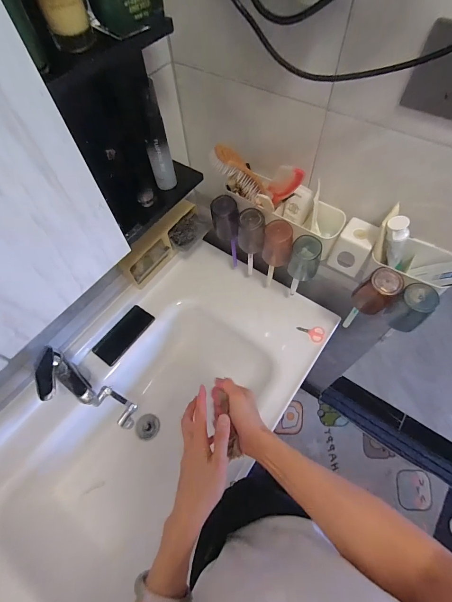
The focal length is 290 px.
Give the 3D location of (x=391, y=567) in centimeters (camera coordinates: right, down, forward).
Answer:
(17.3, 28.0, 30.7)

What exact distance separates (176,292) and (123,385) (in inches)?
10.79

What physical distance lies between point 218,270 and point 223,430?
0.485 meters

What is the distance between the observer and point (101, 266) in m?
0.477

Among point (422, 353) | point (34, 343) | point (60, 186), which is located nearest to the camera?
point (60, 186)

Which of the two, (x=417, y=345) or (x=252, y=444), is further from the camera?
(x=417, y=345)

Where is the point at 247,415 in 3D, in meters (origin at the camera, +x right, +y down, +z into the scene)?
(0.032, 0.172, 0.441)

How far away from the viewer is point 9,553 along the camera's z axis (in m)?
0.583

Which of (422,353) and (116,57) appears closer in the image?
(116,57)

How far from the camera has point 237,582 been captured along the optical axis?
1.081ft

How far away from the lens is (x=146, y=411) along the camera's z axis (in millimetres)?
770

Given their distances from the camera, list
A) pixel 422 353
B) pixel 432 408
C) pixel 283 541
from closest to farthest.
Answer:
pixel 283 541, pixel 432 408, pixel 422 353

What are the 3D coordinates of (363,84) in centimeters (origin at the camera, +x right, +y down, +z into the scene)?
(18.9, -30.0, 40.4)

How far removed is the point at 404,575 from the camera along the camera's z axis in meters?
0.298

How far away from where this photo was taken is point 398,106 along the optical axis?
0.393 meters

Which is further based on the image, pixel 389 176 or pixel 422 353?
pixel 422 353

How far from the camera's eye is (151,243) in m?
0.715

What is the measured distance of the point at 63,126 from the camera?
32.3cm

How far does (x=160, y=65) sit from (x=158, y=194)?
0.227 m

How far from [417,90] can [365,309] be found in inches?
13.26

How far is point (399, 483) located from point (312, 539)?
43.34 inches

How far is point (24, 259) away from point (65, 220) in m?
0.070

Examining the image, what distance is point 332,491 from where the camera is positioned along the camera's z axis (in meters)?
0.369
